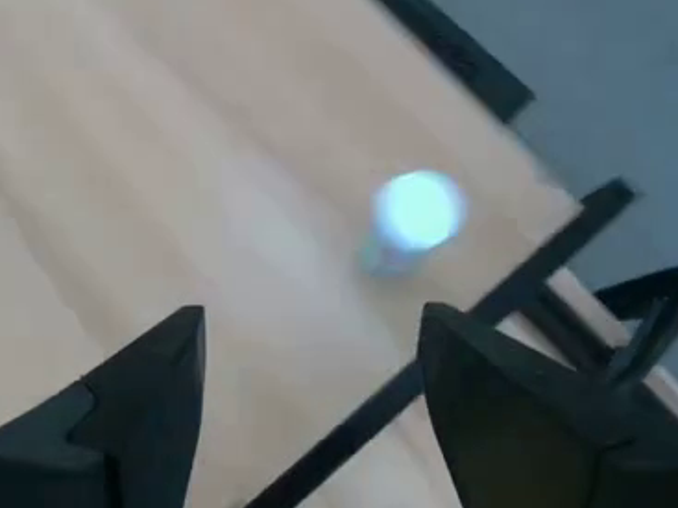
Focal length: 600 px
The green bottle at pixel x=414, y=217: still ahead of the fingertips after they advance 14 cm in the direction they face? Answer yes or no.

No.

Which way is the green bottle at pixel x=414, y=217 from the gripper, left or right?

Right.

